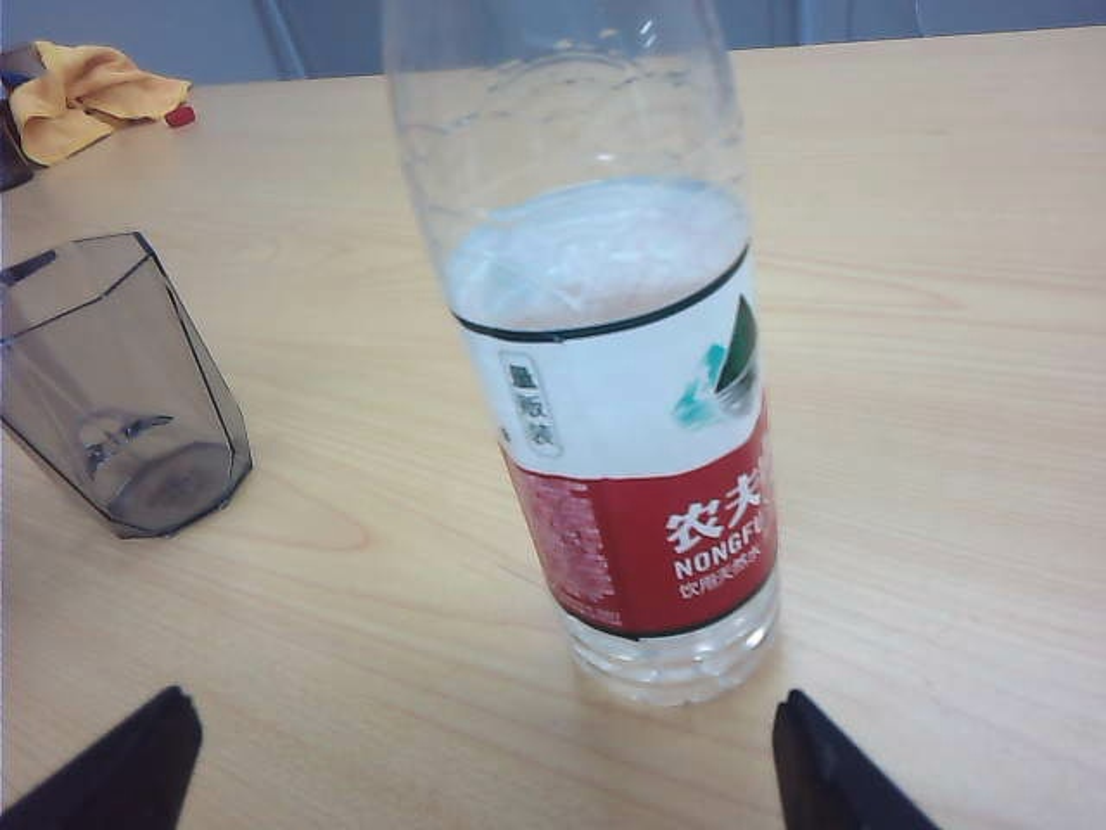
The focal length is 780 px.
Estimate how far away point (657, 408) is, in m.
0.147
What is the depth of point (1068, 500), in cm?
24.5
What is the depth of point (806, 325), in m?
0.346
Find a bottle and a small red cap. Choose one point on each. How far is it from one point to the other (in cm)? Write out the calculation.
Bottle: pixel (578, 268), depth ≈ 13.3 cm
Small red cap: pixel (182, 116), depth ≈ 89.6 cm
Offset across the image ≈ 53.4 cm
Depth offset = 89.6 - 13.3 = 76.3 cm
Straight-line distance = sqrt(offset across the image^2 + depth offset^2) = sqrt(53.4^2 + 76.3^2) = 93.1 cm
